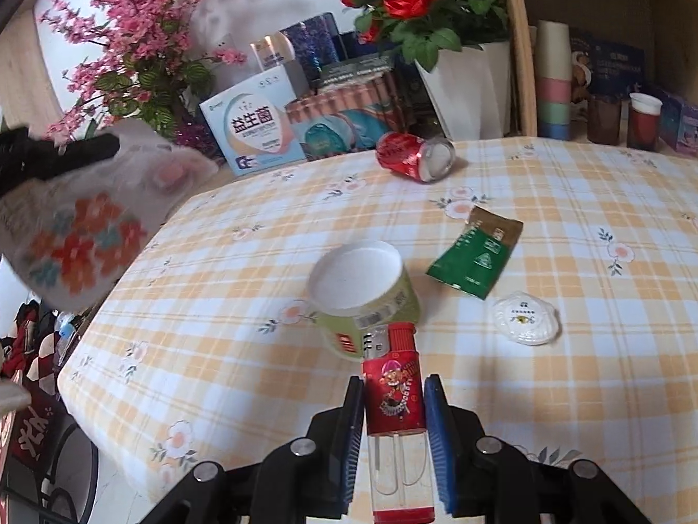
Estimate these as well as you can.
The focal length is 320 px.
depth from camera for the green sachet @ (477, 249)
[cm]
Looks like 27.0cm.

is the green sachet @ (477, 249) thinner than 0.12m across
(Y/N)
Y

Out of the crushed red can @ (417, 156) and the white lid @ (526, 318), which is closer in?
Should be the white lid.

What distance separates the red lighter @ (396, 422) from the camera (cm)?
About 11.7cm.

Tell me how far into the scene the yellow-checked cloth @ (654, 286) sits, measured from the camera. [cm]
About 21.7cm.

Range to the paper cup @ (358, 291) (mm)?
Roughly 216mm from the viewpoint.

